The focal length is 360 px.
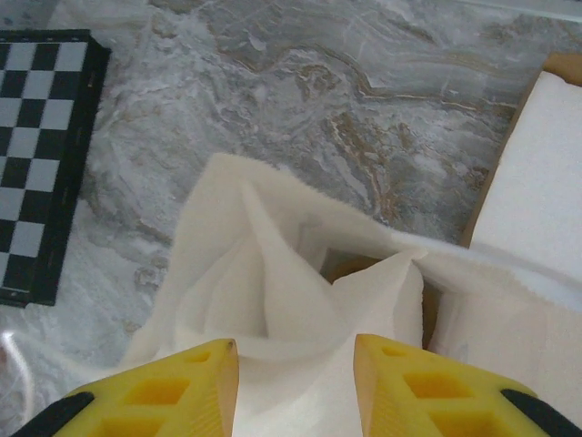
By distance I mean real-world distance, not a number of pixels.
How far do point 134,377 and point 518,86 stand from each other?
17.71 inches

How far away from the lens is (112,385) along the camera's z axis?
0.220 feet

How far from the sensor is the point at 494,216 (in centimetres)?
32.7

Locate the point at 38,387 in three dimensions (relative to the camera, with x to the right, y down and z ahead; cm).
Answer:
(-31.0, 20.6, 43.0)

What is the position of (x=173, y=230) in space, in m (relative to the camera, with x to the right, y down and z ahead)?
(-0.144, 0.014, 0.430)

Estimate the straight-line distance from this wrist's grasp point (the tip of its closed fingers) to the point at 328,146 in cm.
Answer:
34.1

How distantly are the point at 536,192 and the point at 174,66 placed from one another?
45.0cm

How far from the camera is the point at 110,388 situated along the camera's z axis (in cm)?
6.6

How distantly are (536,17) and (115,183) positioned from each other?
533mm

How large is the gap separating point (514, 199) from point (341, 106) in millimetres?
207

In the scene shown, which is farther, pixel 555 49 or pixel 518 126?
pixel 555 49

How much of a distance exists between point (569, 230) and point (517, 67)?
0.187m

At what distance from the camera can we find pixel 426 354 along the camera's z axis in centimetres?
7.8

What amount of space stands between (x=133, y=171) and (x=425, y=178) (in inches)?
14.04

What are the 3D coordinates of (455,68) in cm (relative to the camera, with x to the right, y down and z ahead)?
(18.4, -16.9, 39.7)

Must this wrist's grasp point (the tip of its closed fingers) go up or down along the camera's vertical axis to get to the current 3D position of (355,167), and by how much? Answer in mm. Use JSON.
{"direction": "up", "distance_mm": 93}

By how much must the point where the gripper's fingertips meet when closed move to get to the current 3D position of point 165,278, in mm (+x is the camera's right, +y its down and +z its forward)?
(-147, 33, 315)

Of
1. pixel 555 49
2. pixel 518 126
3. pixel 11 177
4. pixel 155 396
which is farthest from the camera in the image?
pixel 11 177

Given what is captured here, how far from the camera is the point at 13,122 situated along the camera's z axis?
1.495 ft

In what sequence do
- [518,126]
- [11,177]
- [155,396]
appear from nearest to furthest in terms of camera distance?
[155,396]
[518,126]
[11,177]

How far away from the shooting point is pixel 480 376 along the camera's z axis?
6.8cm

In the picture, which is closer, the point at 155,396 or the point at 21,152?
the point at 155,396

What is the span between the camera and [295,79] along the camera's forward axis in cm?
43.3

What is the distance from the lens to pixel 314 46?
43.6 centimetres

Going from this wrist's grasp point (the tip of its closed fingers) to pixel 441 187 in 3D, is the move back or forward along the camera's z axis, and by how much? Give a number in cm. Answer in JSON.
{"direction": "forward", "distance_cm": 28.4}

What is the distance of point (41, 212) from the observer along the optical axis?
16.69 inches
